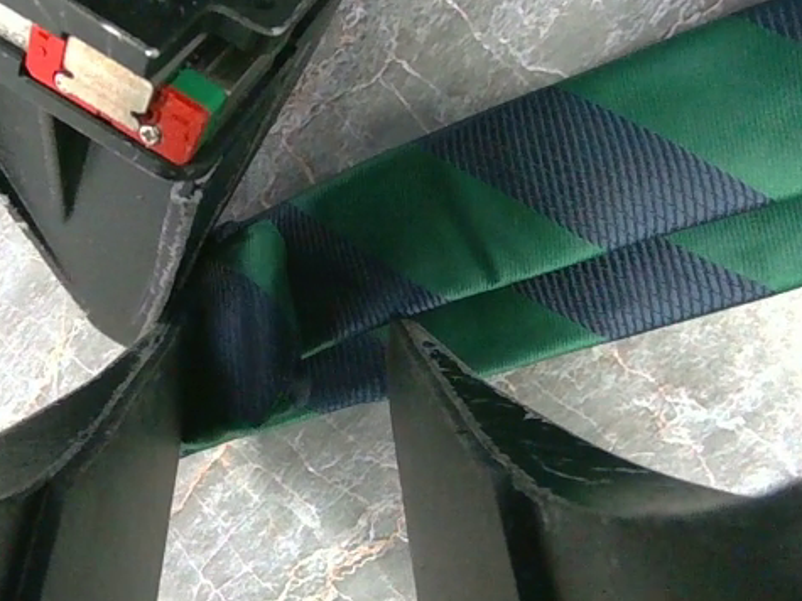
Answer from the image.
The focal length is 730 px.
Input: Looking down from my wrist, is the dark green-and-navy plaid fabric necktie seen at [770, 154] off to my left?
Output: No
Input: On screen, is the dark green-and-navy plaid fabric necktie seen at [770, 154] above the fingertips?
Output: Yes
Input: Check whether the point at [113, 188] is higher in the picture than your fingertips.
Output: Yes
